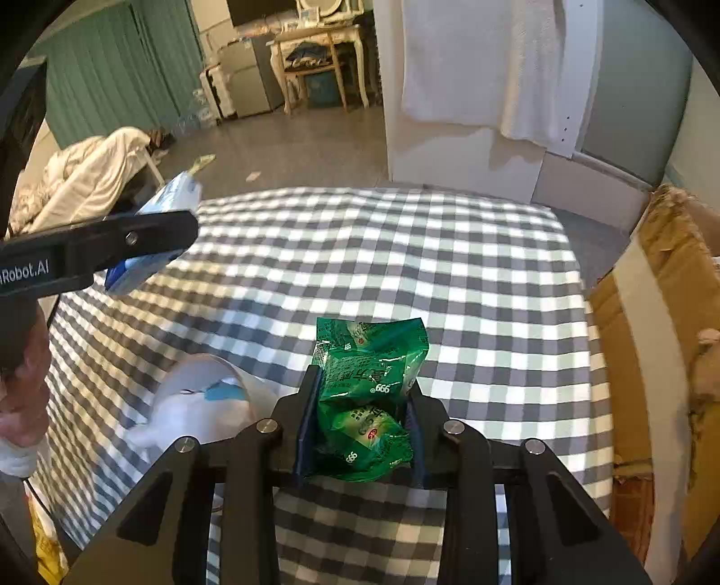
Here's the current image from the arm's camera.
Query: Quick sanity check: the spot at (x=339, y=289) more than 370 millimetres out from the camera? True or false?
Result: False.
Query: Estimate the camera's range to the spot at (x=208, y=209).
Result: 25.1 centimetres.
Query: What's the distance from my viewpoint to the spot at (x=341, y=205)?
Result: 20.7 centimetres.
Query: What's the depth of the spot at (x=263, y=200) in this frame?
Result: 23.4 centimetres.
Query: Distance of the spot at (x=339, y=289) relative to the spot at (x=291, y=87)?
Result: 246.5 centimetres.
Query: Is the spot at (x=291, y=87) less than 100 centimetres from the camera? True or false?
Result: False.
